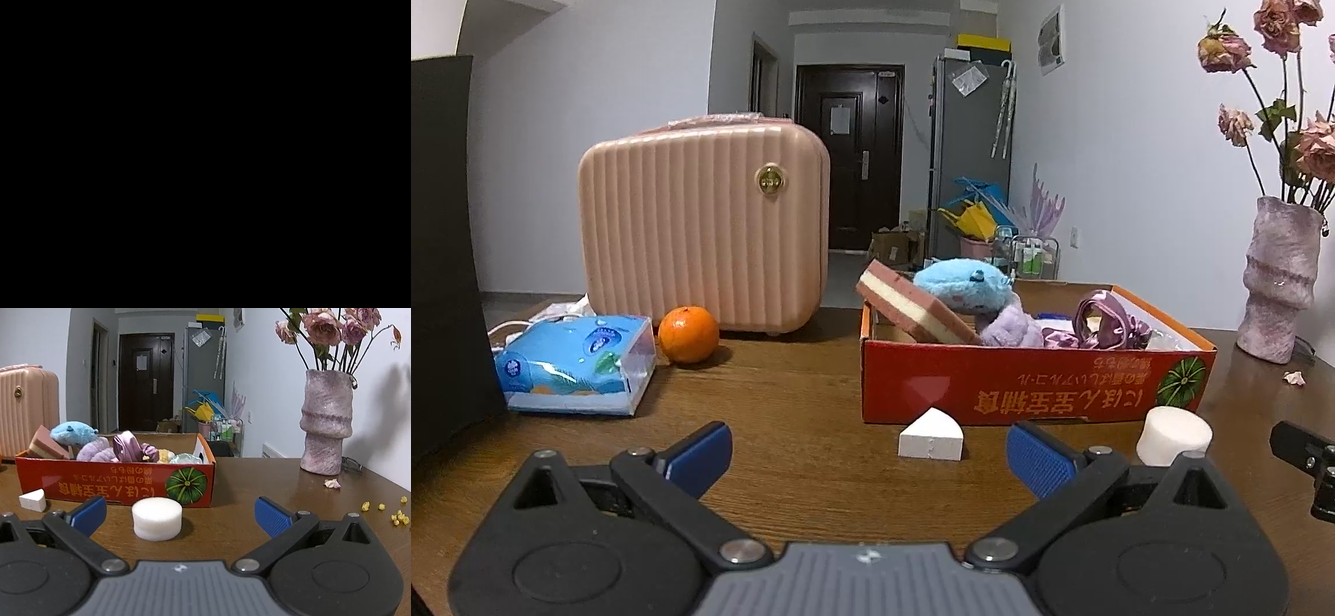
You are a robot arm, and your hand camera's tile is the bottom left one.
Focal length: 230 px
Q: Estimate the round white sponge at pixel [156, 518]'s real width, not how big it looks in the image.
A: 5.9 centimetres
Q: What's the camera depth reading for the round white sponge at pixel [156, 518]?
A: 25.0 centimetres
